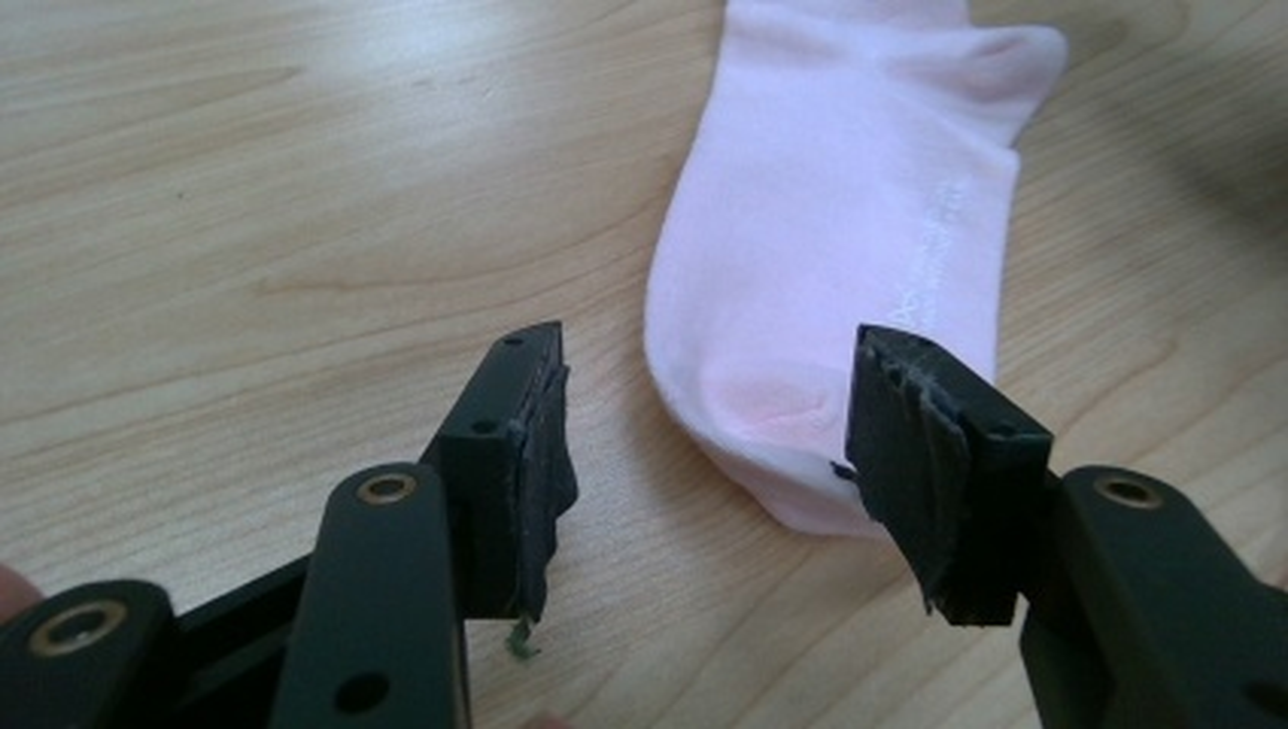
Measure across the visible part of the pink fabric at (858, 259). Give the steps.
Physical span ≈ 8.4 cm
Endpoints: (670, 217), (999, 292)
Span in pixels = √((999 - 670)² + (292 - 217)²) = 337 px
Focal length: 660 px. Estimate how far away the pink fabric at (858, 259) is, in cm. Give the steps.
Distance from the camera = focal length · physical span / span in pixels = 660 · 8.4 / 337 = 16.5 cm
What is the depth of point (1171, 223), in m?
0.18
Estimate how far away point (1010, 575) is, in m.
0.07
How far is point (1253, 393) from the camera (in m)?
0.16
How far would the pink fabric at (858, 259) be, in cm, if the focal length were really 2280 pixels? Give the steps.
Distance from the camera = focal length · physical span / span in pixels = 2280 · 8.4 / 337 = 56.8 cm
